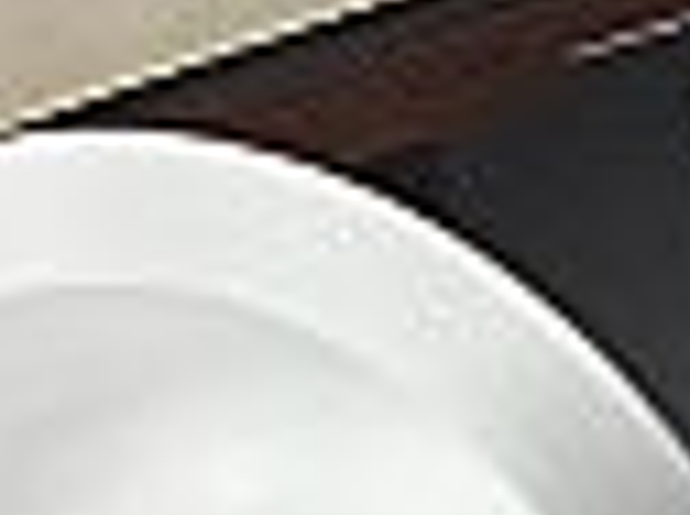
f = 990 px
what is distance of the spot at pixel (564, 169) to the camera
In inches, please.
18.3

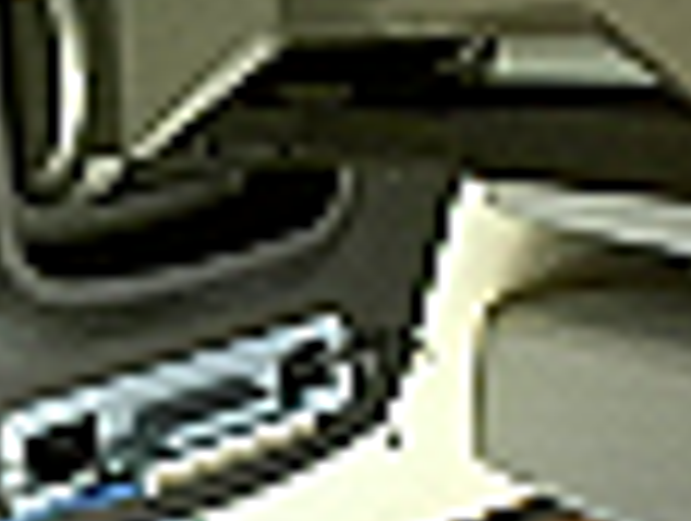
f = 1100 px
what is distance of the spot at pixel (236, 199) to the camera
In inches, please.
24.9

